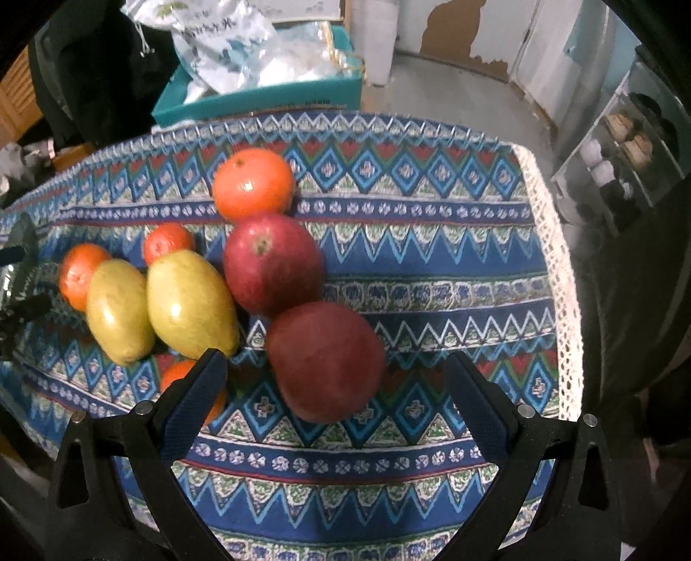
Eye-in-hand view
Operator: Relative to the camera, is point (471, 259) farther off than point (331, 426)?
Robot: Yes.
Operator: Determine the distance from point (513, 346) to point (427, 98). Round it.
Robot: 42 in.
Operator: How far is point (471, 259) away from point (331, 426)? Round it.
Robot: 7 in.
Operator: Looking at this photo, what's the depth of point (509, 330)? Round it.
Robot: 7 in.
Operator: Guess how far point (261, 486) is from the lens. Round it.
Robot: 5 in.
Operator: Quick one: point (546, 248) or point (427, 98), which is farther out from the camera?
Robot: Point (427, 98).
